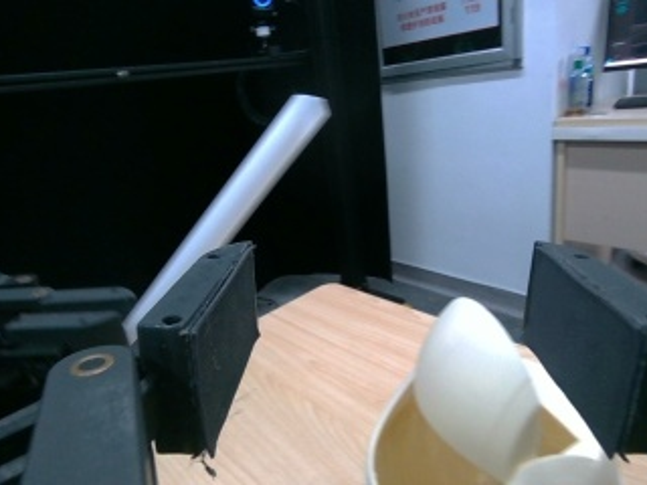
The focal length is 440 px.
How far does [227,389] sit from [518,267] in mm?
1710

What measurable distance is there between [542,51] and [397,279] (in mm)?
1110

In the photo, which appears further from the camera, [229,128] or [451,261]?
[451,261]

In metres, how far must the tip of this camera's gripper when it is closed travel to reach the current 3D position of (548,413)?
0.16

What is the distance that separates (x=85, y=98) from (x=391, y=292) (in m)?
1.33

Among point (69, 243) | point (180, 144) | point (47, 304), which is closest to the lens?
point (47, 304)

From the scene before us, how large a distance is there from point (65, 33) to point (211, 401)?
1.47 m

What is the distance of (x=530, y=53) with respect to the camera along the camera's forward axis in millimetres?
1327

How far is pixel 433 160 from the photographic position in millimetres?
1743

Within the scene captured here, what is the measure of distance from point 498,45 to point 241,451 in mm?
1430

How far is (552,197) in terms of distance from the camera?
1.42 m

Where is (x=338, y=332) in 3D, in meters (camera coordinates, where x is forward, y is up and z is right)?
(0.646, -0.132, 0.024)

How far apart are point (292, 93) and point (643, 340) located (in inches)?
68.93

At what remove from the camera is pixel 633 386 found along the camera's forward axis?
0.212 ft

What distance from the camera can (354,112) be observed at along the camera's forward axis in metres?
1.70

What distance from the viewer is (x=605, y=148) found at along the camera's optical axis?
1.26 metres

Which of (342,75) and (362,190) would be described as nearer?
(342,75)

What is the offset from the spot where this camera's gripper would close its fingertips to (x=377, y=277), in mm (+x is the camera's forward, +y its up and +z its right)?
(1891, -154, 232)

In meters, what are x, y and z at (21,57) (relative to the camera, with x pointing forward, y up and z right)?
(1.180, 0.476, -0.774)

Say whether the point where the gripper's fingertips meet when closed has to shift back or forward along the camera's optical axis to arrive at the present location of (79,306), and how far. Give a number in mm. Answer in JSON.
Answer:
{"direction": "forward", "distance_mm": 75}

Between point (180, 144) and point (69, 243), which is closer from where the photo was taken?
point (69, 243)

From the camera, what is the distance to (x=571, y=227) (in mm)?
1427

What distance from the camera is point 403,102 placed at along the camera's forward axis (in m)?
1.76

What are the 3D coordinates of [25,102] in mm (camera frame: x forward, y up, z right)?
(1222, 375, -793)

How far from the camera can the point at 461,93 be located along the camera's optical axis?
1.55m

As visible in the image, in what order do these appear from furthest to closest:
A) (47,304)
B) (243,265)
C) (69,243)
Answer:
(69,243) → (47,304) → (243,265)

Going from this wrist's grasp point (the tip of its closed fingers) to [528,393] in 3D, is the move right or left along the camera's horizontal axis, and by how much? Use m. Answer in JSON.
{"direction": "right", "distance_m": 0.069}
